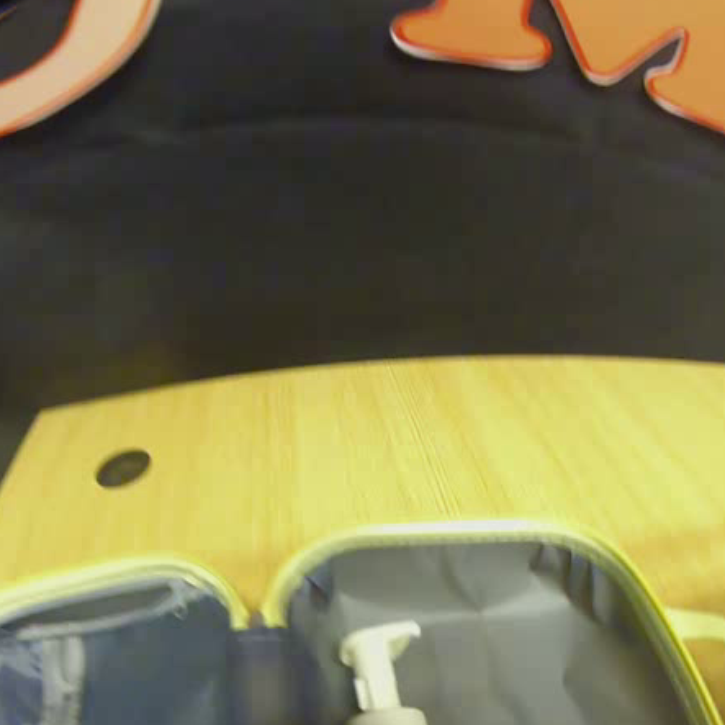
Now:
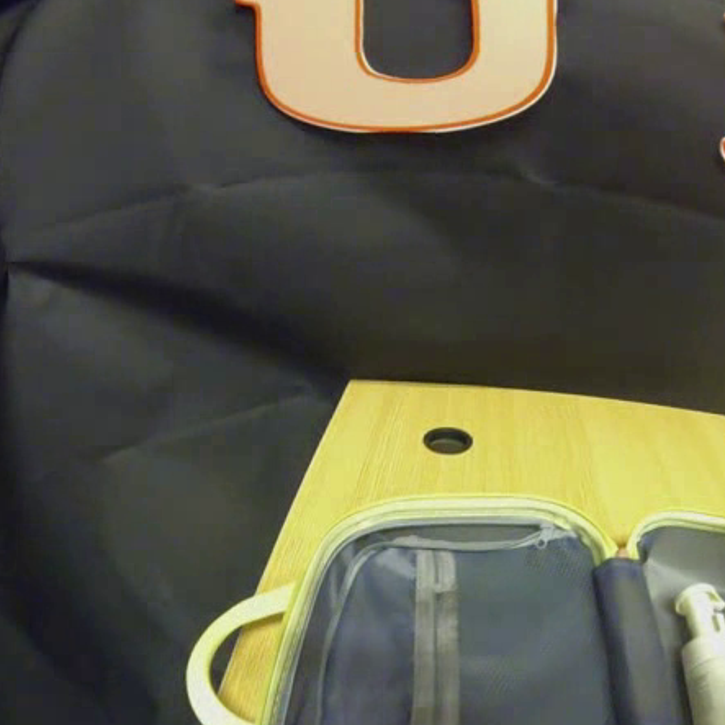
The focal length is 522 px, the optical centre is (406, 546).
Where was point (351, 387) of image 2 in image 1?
[39, 420]
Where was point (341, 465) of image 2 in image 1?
[9, 529]
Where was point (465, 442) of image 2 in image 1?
[144, 466]
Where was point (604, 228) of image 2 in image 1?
[249, 167]
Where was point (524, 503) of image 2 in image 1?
[146, 562]
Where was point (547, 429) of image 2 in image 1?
[243, 427]
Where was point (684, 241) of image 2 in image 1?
[363, 158]
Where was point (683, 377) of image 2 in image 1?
[410, 329]
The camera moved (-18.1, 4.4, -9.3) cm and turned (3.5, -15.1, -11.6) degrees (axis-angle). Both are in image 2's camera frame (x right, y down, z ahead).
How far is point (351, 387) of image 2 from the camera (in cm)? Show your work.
Same point in image 1: (39, 420)
Lens distortion: too large to triangulate
Estimated depth ~ 71.5 cm
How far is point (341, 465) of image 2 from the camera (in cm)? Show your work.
Same point in image 1: (9, 529)
Lens distortion: too large to triangulate
Estimated depth ~ 58.6 cm
